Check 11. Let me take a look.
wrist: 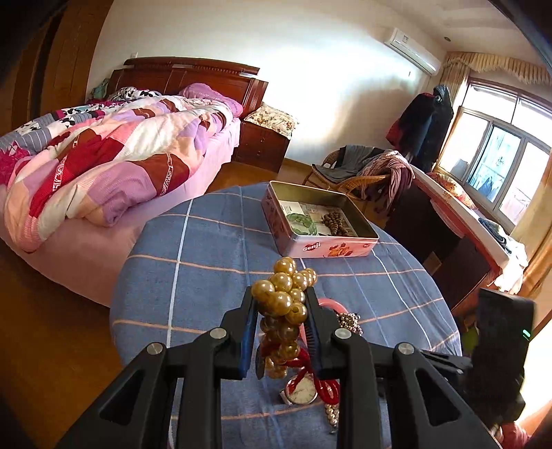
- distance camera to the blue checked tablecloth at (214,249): 0.3m
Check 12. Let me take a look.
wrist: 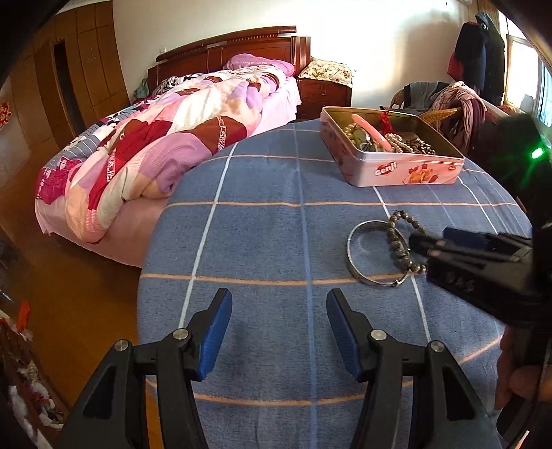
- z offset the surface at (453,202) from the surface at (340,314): 0.1m
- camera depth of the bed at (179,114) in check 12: 0.6m
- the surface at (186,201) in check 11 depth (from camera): 0.3m
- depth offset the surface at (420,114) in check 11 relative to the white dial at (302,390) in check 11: 1.4m
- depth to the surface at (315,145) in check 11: 2.4m
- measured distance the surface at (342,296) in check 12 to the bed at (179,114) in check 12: 0.8m
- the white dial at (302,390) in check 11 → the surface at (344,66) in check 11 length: 2.8m
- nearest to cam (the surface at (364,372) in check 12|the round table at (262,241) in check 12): The surface at (364,372) in check 12
